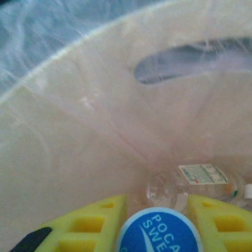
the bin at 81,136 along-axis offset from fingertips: 48 mm
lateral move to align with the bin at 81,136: left by 49 mm
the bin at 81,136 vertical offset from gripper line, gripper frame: up by 9 mm
